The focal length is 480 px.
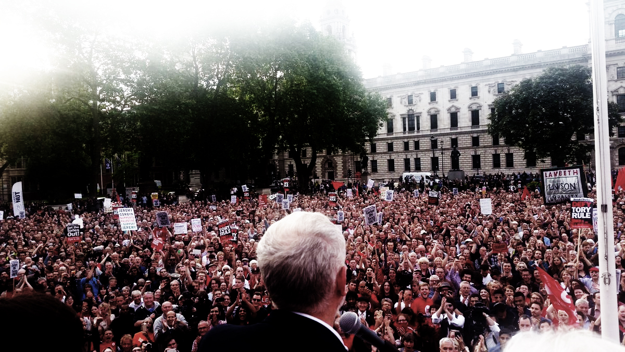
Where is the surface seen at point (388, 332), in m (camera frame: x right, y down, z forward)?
(0.93, 1.93, 5.89)

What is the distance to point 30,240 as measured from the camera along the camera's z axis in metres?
16.2

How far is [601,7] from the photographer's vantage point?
19.9 feet

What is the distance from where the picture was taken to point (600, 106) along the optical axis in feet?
19.6

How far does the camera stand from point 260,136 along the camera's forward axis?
145 feet

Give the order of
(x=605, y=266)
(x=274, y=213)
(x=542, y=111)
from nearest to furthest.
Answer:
(x=605, y=266), (x=274, y=213), (x=542, y=111)

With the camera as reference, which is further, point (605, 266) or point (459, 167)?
point (459, 167)

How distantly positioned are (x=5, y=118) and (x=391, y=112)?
2033 inches

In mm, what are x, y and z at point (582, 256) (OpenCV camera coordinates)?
(5421, 1610, 9594)

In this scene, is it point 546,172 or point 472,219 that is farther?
point 472,219

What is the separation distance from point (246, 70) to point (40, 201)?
87.4 ft

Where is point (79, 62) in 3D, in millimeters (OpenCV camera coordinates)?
(-15435, -7501, 31719)

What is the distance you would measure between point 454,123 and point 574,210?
6001 cm

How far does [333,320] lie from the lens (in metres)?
1.88

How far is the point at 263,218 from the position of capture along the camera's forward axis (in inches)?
770

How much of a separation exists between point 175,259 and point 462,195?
65.6 ft

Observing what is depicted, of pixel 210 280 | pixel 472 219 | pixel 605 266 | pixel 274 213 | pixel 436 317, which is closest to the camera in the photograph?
pixel 605 266

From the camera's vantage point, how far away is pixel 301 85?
1623 inches

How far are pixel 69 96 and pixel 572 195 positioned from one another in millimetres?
32289

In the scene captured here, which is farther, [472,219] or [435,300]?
[472,219]

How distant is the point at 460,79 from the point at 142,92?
153ft

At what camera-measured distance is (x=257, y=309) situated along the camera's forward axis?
24.9ft

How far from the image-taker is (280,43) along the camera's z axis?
3866cm
